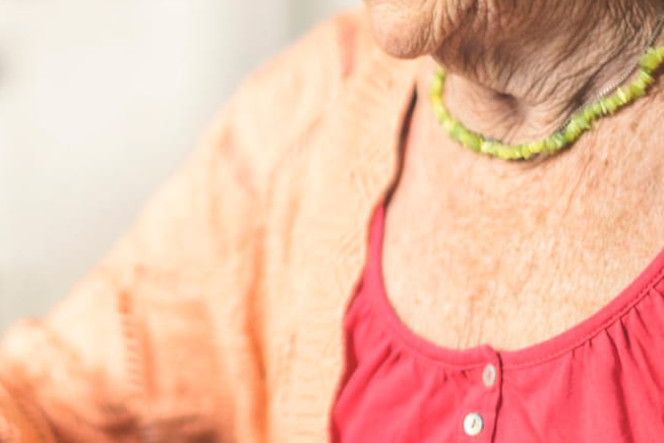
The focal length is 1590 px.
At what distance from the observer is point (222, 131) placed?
4.51ft

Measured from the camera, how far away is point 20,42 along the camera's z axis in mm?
3520

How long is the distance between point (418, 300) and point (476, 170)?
0.36 ft

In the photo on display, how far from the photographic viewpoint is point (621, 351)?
1.09 metres

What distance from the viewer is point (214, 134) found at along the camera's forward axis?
1.38 metres

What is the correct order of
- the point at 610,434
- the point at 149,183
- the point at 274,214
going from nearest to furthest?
the point at 610,434, the point at 274,214, the point at 149,183

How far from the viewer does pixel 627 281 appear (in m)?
1.11

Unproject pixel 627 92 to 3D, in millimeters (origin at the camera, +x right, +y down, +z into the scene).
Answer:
(212, -93, 1162)

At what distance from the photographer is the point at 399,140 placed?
1.28m

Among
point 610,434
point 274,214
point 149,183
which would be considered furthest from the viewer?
point 149,183

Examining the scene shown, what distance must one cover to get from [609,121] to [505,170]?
86mm

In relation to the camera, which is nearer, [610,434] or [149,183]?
[610,434]

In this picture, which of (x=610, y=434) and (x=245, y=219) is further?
(x=245, y=219)

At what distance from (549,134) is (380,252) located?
0.16m

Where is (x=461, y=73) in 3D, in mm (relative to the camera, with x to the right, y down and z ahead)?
(96, -111, 1198)

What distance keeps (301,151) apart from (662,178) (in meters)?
0.33

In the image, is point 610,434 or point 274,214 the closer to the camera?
point 610,434

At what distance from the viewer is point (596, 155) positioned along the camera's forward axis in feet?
3.82

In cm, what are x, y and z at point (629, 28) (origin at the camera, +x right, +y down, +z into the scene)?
(22, -14, 118)

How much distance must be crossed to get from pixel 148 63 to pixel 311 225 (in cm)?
255

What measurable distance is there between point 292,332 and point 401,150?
17 centimetres

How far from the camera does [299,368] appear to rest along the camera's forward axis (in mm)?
1258

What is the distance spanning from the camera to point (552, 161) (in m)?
1.19
